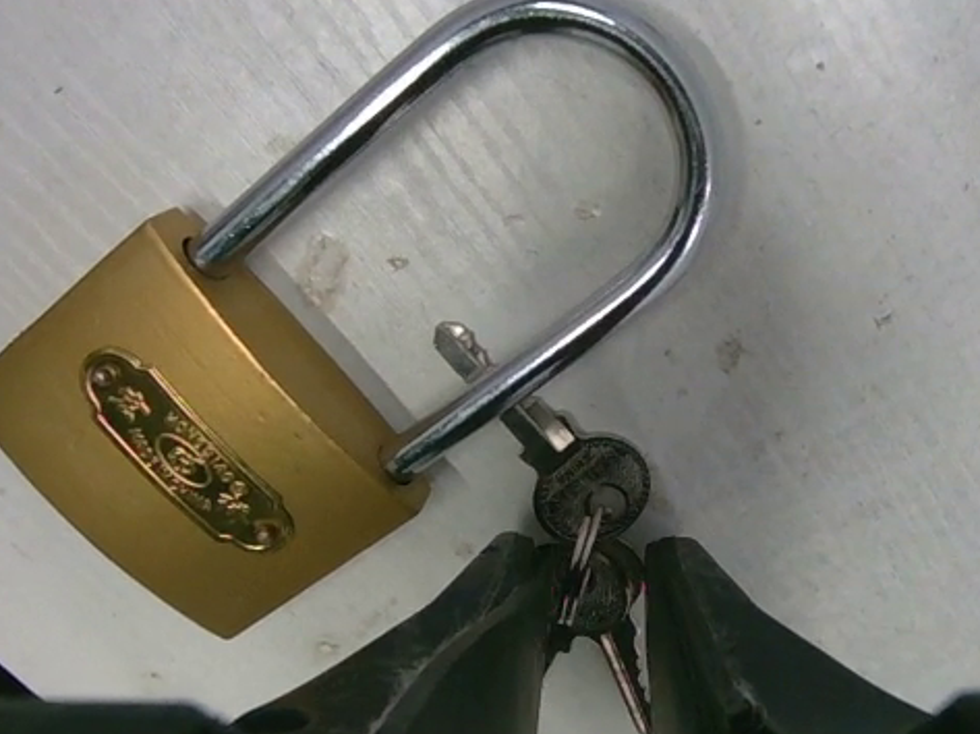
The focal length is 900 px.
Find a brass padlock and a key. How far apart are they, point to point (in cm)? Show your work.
Brass padlock: pixel (168, 405), depth ≈ 13.2 cm
Key: pixel (589, 467), depth ≈ 14.3 cm
Offset in the image plane ≈ 6.2 cm
Depth offset = 14.3 − 13.2 = 1.1 cm
Distance = √(offset in the image plane² + depth offset²) = √(6.2² + 1.1²) = 6.3 cm
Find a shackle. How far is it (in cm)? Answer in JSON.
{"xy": [523, 11], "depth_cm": 11.5}
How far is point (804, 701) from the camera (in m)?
0.076
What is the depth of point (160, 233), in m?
0.125
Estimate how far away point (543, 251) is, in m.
0.133
